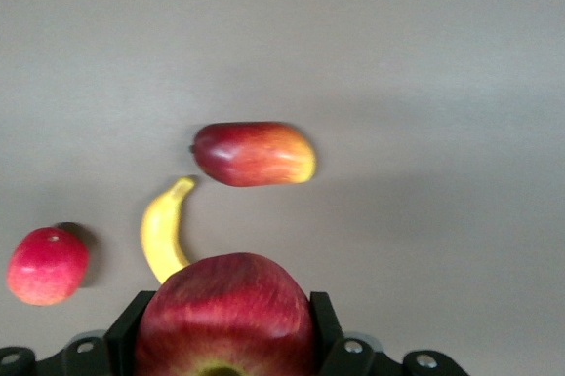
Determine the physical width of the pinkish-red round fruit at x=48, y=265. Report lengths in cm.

About 7.2 cm.

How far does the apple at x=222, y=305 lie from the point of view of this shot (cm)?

About 12.3 cm.

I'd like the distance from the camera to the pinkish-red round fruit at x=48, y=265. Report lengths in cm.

About 37.4 cm.

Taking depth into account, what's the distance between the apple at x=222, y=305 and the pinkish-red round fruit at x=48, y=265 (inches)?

About 12.7 in.

